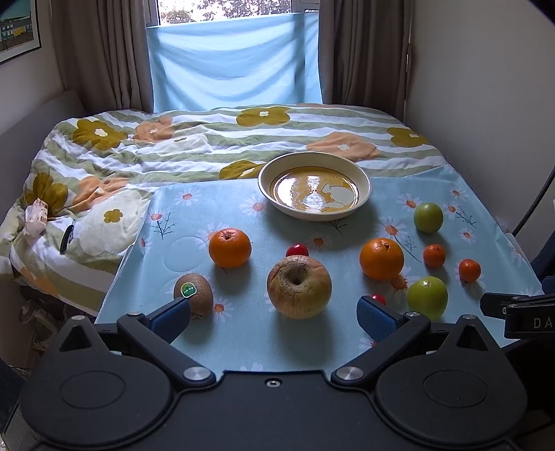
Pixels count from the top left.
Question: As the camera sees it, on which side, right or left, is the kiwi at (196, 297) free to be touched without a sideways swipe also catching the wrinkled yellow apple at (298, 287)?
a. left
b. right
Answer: a

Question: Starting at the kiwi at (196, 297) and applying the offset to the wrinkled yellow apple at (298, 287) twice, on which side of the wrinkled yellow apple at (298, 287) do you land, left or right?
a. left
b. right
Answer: b

